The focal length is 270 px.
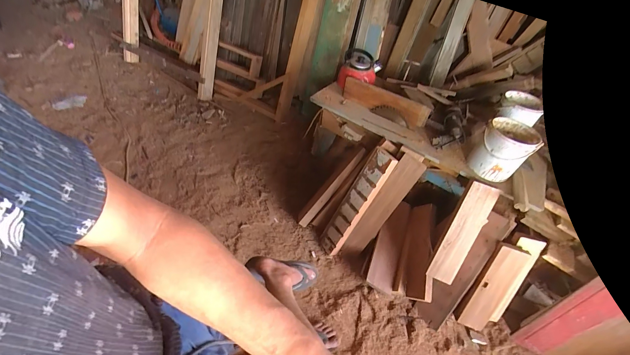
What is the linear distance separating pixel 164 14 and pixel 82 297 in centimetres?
269.5

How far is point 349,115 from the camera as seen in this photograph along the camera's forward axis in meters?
1.34

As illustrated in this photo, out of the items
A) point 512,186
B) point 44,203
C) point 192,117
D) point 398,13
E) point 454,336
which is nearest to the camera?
point 44,203

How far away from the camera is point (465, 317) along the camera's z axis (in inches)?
48.19

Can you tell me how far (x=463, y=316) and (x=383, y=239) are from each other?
1.559ft

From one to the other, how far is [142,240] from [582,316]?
4.880 feet

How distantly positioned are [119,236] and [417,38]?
1807 millimetres

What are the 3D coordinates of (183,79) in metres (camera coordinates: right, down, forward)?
(-1.077, -0.801, 2.225)

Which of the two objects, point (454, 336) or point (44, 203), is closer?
point (44, 203)

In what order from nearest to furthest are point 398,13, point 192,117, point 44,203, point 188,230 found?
point 44,203 → point 188,230 → point 398,13 → point 192,117

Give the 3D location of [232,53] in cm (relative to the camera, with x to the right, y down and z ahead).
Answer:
(-58.9, -88.9, 194.5)

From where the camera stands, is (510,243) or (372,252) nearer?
(510,243)

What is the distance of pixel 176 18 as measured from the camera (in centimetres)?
212.1

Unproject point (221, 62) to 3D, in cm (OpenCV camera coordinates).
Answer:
(-66.5, -82.2, 193.2)

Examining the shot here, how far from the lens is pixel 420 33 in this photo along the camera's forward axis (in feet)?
5.25

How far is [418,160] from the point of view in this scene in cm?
110.7

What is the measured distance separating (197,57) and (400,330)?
7.194ft

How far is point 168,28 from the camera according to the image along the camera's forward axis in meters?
2.28

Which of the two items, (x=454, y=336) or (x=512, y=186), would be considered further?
(x=454, y=336)

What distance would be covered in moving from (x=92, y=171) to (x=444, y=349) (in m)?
1.40

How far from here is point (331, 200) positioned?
136.4 centimetres

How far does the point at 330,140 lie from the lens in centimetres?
158.5

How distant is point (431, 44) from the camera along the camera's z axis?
1.68 metres
